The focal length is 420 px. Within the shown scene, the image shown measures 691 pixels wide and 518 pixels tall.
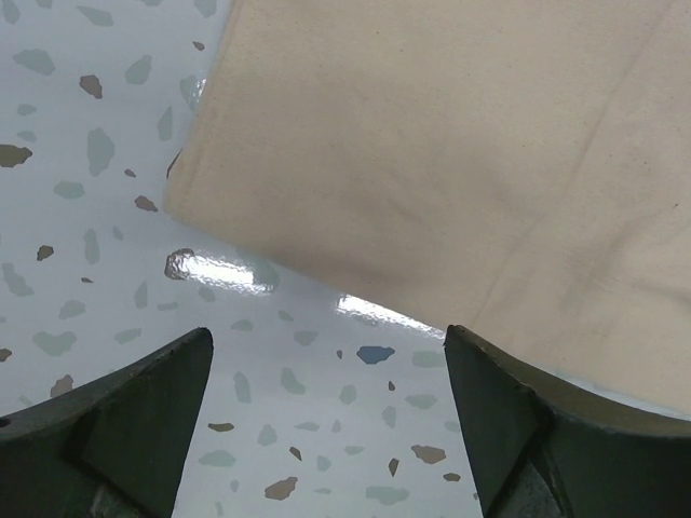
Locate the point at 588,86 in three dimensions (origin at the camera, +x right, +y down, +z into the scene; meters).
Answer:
(0.108, -0.081, 0.191)

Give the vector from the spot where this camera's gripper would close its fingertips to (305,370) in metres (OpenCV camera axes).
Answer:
(-0.018, 0.034, 0.079)

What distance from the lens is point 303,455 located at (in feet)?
0.793

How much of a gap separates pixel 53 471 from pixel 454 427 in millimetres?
211

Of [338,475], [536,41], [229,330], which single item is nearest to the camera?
[536,41]

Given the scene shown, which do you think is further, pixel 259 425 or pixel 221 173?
pixel 259 425

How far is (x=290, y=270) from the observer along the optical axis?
21.3 centimetres

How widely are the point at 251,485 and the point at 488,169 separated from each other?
22.0 cm

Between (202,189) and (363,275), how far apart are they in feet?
0.291

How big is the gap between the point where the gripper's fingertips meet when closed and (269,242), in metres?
0.077

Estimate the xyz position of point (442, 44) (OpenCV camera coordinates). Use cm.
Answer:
(4.0, -9.7, 18.6)

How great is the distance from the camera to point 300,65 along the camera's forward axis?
18.7 cm

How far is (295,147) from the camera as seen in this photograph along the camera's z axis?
19.6 cm

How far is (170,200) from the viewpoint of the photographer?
202 mm

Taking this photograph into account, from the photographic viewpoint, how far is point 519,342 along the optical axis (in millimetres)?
224

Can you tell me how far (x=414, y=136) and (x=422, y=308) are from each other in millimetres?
86

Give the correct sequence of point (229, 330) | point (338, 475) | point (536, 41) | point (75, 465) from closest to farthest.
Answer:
point (75, 465)
point (536, 41)
point (229, 330)
point (338, 475)

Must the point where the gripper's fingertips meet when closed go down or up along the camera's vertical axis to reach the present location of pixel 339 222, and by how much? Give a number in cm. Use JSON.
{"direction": "up", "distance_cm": 4.4}

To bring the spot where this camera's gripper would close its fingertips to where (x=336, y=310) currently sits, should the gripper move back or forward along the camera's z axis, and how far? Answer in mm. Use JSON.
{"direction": "forward", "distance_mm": 70}

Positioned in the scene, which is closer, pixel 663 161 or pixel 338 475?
pixel 663 161

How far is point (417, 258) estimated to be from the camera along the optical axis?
21.1cm

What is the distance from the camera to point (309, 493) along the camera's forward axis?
249 mm

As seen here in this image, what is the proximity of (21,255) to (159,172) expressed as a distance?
8.4cm

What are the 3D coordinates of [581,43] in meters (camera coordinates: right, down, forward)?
(0.102, -0.098, 0.186)

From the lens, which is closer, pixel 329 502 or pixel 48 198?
pixel 48 198

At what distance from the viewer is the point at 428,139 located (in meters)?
0.196

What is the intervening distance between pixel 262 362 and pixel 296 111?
129 mm
